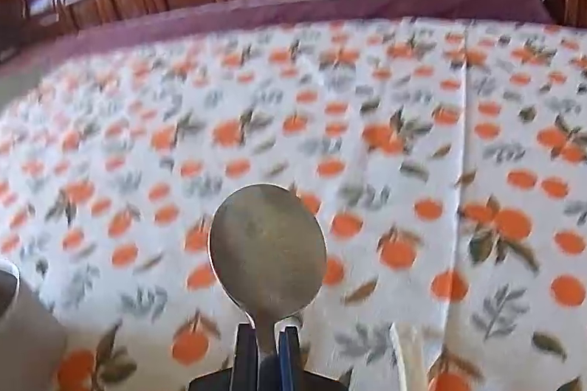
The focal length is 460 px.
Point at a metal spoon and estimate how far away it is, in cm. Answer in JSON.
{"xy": [266, 246], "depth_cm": 14.6}
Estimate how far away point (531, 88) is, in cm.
34.9
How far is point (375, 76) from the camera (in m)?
0.42
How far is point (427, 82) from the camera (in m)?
0.39
